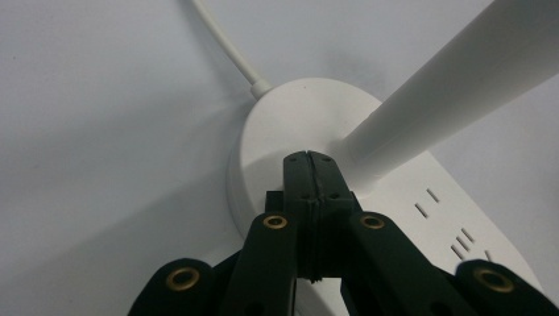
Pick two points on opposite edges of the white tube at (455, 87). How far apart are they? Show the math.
Real size: about 2.1 cm
Edges: (436, 54), (475, 120)
Size in pixels = sqrt((475 - 436)^2 + (120 - 54)^2) = 77 px
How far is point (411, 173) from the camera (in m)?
0.139
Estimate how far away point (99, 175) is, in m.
0.118
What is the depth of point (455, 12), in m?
0.317
